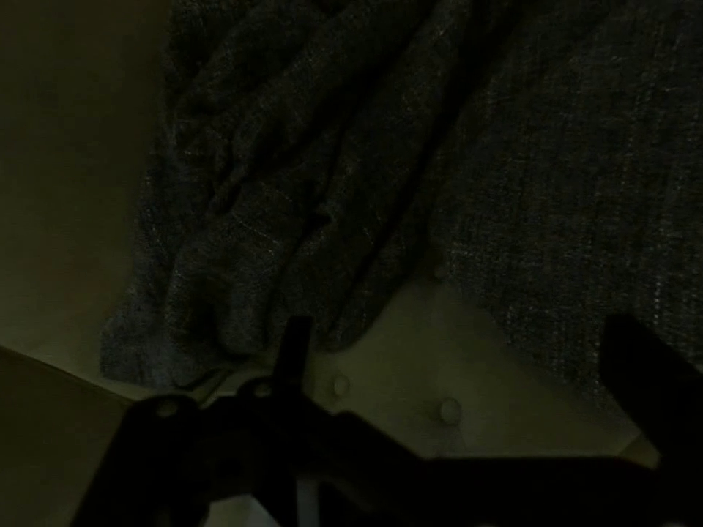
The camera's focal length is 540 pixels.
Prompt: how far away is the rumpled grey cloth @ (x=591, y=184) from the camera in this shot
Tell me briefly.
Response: 36.7 cm or so.

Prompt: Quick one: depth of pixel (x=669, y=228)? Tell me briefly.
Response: The camera is 33.5 cm from pixel (x=669, y=228).

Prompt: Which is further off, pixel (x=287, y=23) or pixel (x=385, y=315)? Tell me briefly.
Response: Pixel (x=385, y=315) is the more distant one.

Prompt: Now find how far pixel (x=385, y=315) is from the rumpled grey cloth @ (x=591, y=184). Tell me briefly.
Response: Straight line: 22.9 cm.

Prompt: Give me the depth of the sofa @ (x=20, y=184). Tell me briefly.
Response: 50.9 cm from the camera.

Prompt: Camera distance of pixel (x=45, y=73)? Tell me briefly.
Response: 46.7 cm.

